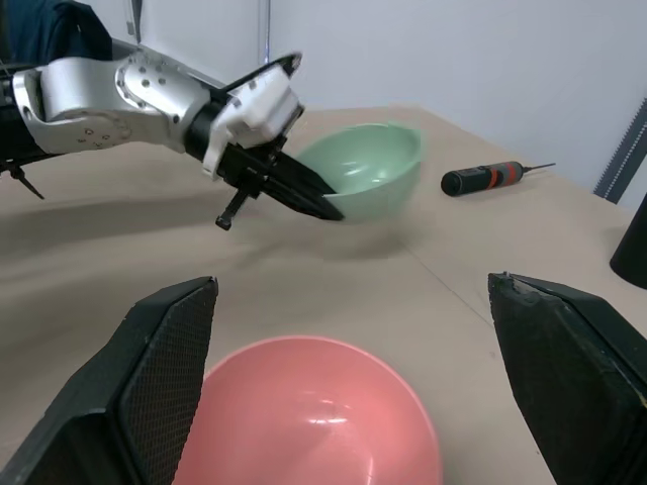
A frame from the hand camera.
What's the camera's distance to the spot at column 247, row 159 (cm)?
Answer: 31.3 cm
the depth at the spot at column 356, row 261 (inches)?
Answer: 15.5 in
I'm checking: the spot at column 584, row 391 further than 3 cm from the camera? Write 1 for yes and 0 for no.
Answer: 1
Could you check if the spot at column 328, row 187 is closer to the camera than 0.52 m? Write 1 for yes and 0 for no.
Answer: 1
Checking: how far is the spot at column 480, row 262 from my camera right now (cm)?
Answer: 42.0 cm
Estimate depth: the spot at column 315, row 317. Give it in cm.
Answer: 32.8 cm
